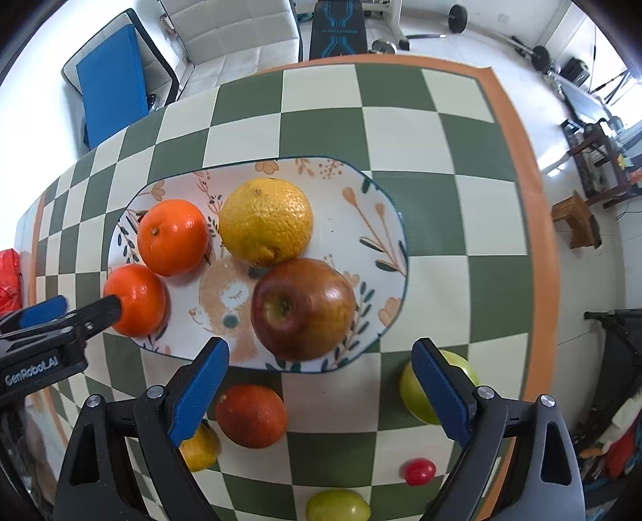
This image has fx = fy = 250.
Which direction, left or right, would the green apple at pixel 413,396 need to go to end up on the other side of the red apple at pixel 301,303 as seen by the camera?
Answer:
left
Project the centers of the green apple at pixel 413,396 and the red apple at pixel 301,303 onto the image's horizontal axis. Which end of the resulting interval, left or right, comes from the green apple at pixel 413,396?
Answer:
right
If the photo is rotated 90 degrees clockwise, which ends up farther left: the red apple at pixel 301,303 or the lemon at pixel 266,216?
Answer:
the red apple
